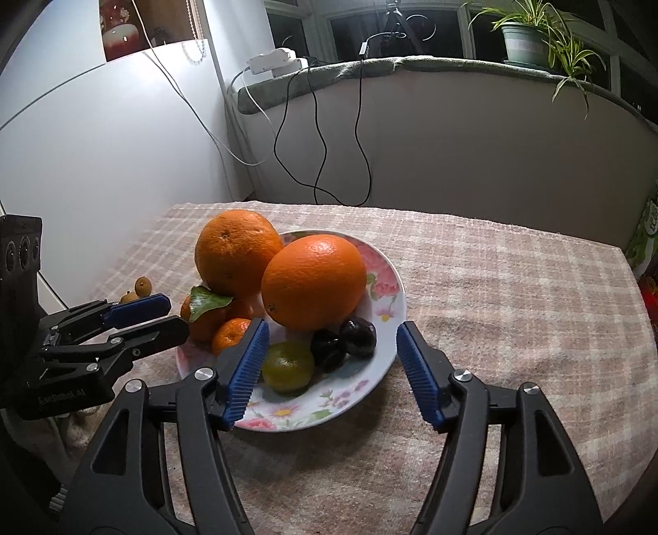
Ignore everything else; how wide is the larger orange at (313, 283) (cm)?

Around 7 cm

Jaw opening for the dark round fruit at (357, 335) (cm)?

Around 2 cm

